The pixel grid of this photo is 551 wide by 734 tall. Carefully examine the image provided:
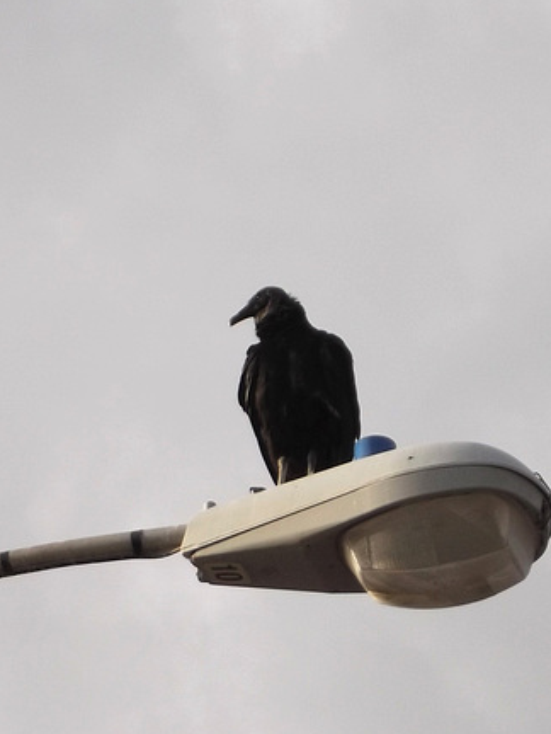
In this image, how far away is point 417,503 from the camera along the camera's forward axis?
4.66m

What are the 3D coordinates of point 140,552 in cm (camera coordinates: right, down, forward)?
(-28, 38, 549)

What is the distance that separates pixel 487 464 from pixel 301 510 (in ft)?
1.73

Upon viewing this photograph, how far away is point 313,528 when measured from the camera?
4.91 metres

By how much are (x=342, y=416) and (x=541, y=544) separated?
26.9 ft

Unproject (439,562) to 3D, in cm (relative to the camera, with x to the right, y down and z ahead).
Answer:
(30, 35, 482)

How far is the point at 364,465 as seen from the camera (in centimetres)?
484

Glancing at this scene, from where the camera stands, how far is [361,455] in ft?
17.2

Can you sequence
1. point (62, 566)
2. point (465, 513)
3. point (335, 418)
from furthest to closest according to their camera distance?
point (335, 418) > point (62, 566) > point (465, 513)

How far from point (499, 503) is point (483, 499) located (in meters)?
0.04

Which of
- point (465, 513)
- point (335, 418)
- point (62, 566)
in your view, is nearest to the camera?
point (465, 513)

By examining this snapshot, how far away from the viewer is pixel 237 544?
5078mm

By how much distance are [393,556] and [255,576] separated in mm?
441

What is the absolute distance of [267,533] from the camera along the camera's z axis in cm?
502

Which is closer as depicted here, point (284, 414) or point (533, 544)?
point (533, 544)

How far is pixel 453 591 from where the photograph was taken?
16.3 ft

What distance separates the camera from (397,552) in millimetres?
4818

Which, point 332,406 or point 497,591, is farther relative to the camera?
point 332,406

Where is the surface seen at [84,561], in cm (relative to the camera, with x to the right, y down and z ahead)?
(-40, 41, 566)

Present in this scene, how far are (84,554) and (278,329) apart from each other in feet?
26.1

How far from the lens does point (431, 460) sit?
4619 millimetres

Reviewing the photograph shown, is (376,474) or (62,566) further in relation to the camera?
(62,566)

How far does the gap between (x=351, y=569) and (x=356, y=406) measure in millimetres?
8524
